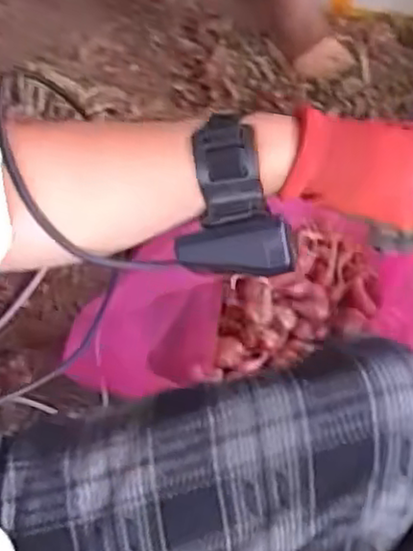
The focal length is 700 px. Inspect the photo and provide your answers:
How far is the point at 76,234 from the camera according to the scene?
445 millimetres

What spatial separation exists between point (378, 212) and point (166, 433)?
0.629 ft

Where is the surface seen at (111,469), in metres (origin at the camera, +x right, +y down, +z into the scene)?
(-0.060, 0.124, 0.440)

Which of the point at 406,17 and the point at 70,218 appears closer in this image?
the point at 70,218

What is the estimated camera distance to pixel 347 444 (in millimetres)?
416

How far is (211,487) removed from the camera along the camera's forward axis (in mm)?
423

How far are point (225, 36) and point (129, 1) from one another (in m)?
0.25

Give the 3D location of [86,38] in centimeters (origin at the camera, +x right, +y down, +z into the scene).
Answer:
(-24.4, -48.5, 154.8)

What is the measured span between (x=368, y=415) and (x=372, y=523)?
74 mm

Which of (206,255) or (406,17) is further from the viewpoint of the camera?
(406,17)

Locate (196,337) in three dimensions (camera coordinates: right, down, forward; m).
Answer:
(-0.011, 0.072, 0.804)

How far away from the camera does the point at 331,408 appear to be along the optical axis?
0.42m

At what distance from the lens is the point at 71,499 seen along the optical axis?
435mm

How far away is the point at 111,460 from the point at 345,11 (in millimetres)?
1404

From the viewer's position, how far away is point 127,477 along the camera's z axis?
0.43m

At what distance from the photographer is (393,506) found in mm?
423

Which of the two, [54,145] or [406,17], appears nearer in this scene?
[54,145]

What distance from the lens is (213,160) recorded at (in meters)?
0.41

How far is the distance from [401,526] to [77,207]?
286 mm

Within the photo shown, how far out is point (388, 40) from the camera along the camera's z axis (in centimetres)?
153.1

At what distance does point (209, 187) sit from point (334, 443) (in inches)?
6.77
